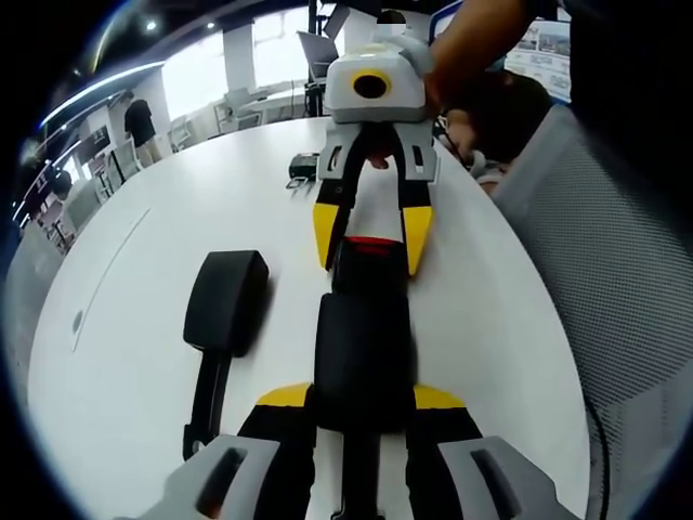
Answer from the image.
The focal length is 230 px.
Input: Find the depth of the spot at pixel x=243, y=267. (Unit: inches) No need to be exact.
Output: Around 5 in.
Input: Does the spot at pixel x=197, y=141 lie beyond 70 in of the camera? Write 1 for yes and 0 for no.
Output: 1
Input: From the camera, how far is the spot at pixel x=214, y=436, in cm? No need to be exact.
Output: It's roughly 9 cm from the lens.
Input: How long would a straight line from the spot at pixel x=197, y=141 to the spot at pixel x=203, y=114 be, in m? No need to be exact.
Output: About 0.59 m.
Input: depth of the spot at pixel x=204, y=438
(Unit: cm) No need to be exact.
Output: Close to 9 cm.
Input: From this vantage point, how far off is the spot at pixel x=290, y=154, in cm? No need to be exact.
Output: 33 cm or so.
